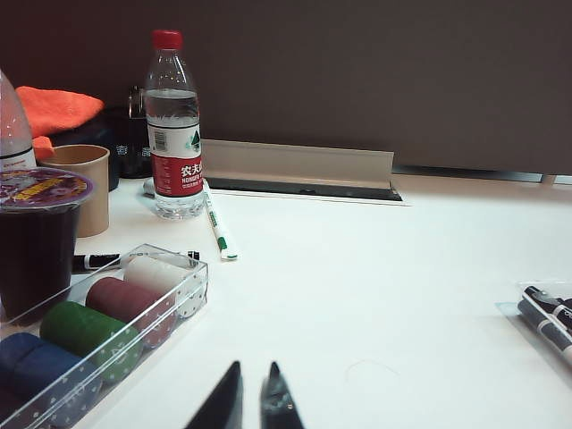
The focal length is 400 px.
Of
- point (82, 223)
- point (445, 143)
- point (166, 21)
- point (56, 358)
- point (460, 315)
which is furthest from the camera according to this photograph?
point (445, 143)

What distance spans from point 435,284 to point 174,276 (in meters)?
0.272

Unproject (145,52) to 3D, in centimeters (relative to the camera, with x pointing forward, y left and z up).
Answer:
(66.9, 24.3, 26.8)

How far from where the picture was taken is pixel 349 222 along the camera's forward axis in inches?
22.25

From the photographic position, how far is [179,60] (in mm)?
477

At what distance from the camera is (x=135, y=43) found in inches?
26.09

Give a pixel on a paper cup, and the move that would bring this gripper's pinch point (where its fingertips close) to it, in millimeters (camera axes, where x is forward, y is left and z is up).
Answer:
[86,184], offset (244, 163, 64)

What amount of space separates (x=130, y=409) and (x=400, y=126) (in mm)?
613

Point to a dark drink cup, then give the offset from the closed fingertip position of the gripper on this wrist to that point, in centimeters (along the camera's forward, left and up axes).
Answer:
(36, 240), offset (21.2, 18.4, 1.9)

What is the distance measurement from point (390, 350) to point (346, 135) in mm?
467

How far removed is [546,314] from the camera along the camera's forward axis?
36.7 centimetres

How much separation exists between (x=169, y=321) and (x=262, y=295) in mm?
97

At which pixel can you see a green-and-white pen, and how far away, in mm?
(217, 231), 504 mm

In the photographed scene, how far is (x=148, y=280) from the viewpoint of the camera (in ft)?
1.157

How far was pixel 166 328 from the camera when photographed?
333 millimetres

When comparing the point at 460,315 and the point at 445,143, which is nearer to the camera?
the point at 460,315

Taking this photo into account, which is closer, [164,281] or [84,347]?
[84,347]

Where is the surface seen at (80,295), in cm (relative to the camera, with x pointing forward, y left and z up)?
(34.3, 17.9, -6.7)

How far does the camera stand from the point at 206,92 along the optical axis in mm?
698

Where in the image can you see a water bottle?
(175, 125)

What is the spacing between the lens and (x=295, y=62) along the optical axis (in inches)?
26.46
